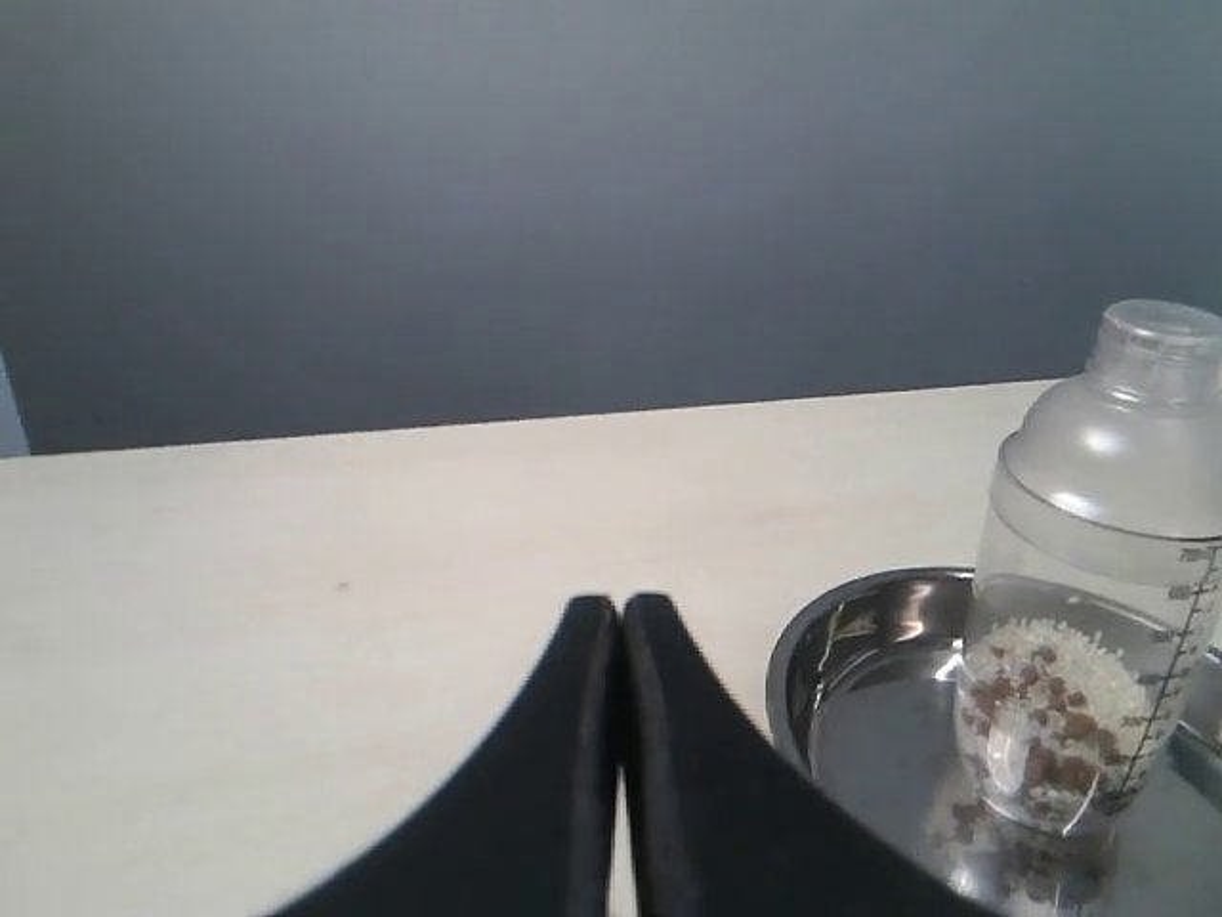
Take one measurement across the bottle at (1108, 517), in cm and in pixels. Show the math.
True size ≈ 21.9 cm
Edge pixels: (1054, 832), (1146, 301)
Size in pixels = √((1146 - 1054)² + (832 - 301)²) = 539 px
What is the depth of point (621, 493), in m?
0.64
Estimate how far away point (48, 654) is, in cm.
48.6
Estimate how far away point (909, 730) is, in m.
0.45
